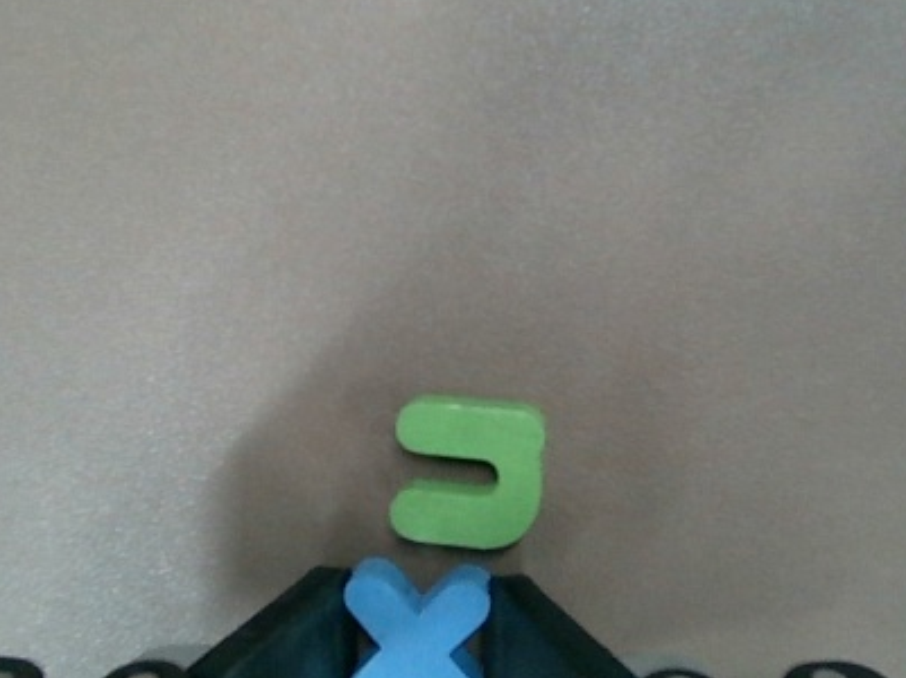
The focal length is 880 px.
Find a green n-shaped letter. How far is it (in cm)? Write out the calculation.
Position in the image: (471, 430)
Endpoints: (462, 545), (473, 399)
Size in pixels = sqrt((473 - 462)^2 + (545 - 399)^2) = 146 px
Physical size ≈ 2.4 cm
Distance = focal length * physical size / size in pixels = 880 * 2.4 / 146 = 14.5 cm
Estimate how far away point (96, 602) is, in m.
0.154
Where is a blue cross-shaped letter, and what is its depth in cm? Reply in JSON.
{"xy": [419, 633], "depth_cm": 14.1}
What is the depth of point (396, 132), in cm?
14.4
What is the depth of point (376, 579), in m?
0.141
